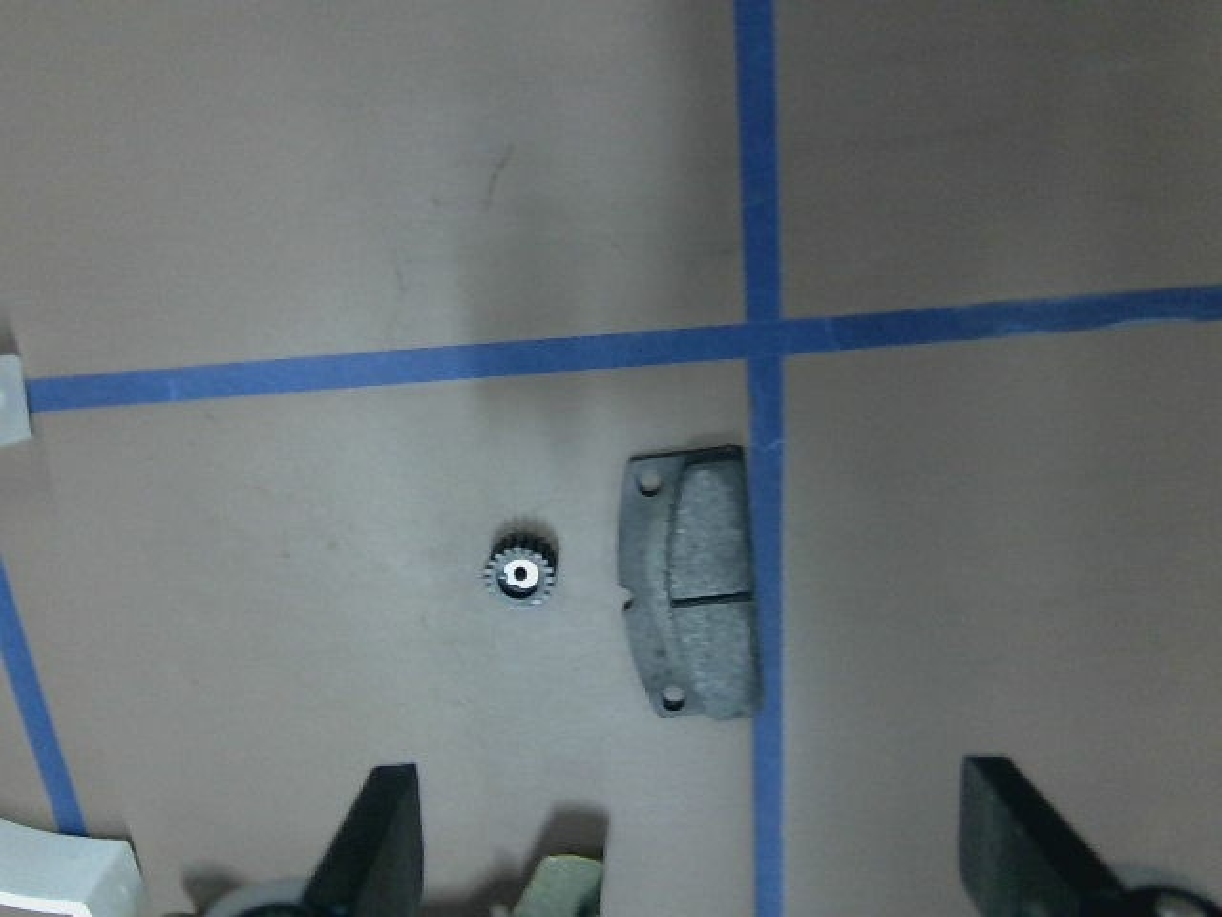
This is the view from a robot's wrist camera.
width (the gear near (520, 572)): 21 mm
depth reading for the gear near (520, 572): 271 mm
